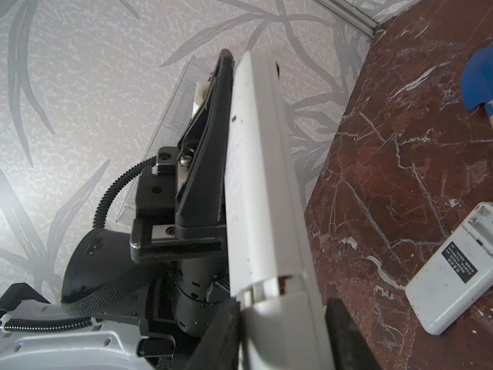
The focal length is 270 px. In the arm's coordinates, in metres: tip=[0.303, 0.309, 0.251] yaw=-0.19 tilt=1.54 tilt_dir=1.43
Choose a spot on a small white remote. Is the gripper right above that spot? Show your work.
Small white remote: at (491, 240)
Spot straight below the gripper: right of the picture
Gap right in the picture ≈ 0.013 m, ignoring height (the point only appears left of the landing spot because of the viewpoint)
Gap up in the picture ≈ 0.121 m
Picture right, in the arm's axes = (cos(yaw), sin(yaw)) = (cos(-0.19), sin(-0.19)) = (0.982, -0.189)
Picture up, in the arm's axes = (-sin(yaw), cos(yaw)) = (0.189, 0.982)
Move = gap right × picture right + gap up × picture up = 0.013 × (0.982, -0.189) + 0.121 × (0.189, 0.982) = (0.036, 0.116) m
Target = tip + move = (0.303, 0.309) + (0.036, 0.116) = (0.339, 0.425) m
Distance to move = √(0.036² + 0.116²) = 0.121 m
Lined up (within 0.02 m)? 0.121 ≥ 0.02, so no
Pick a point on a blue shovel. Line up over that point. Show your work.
Blue shovel: at (491, 73)
Spot straight below the gripper: right of the picture
Gap right in the picture ≈ 0.137 m, ignoring height (the point only appears left of the landing spot because of the viewpoint)
Gap up in the picture ≈ 0.268 m
Picture right, in the arm's axes = (cos(yaw), sin(yaw)) = (cos(-0.19), sin(-0.19)) = (0.982, -0.189)
Picture up, in the arm's axes = (-sin(yaw), cos(yaw)) = (0.189, 0.982)
Move = gap right × picture right + gap up × picture up = 0.137 × (0.982, -0.189) + 0.268 × (0.189, 0.982) = (0.185, 0.237) m
Target = tip + move = (0.303, 0.309) + (0.185, 0.237) = (0.488, 0.546) m
Distance to move = √(0.185² + 0.237²) = 0.301 m
Lined up already (within 0.02 m)? 0.301 ≥ 0.02, so no
